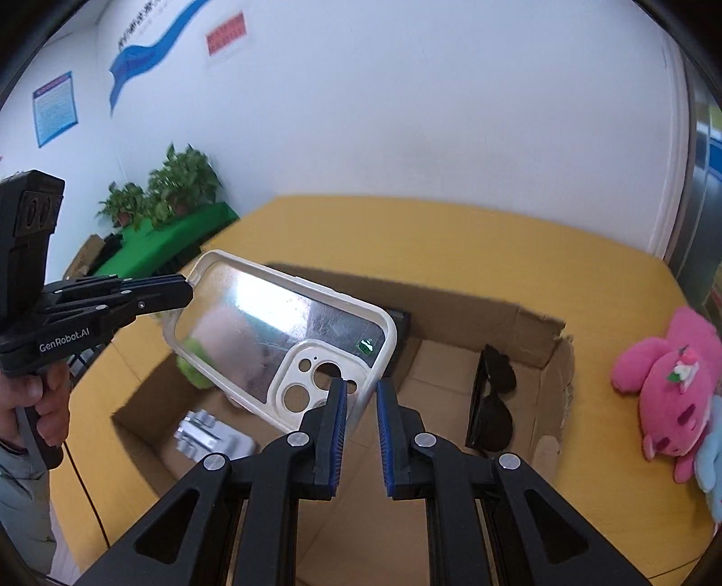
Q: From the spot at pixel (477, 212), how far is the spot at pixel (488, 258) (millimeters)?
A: ~233mm.
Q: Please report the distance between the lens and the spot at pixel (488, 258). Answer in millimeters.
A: ~498mm.
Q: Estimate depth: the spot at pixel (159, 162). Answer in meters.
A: ~1.107m.
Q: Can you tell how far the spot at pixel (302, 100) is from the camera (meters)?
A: ~0.654m.
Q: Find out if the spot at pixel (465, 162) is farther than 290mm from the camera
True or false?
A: True.
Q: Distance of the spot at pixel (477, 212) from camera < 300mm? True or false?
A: False.
